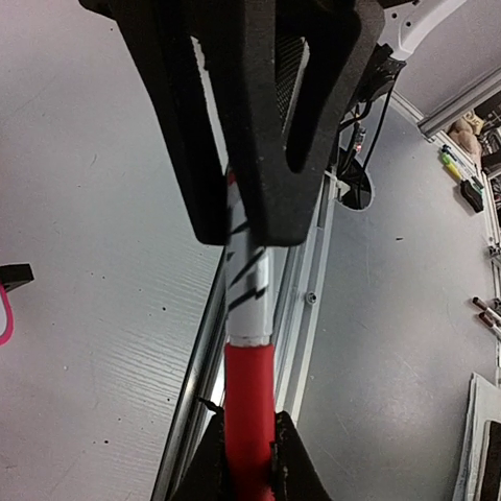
Query: You're looking through the wrist camera. How would you move to aim straight at the marker near <245, 287>?
Result: 0.2 centimeters left and 5.0 centimeters up to line up with the marker near <245, 287>.
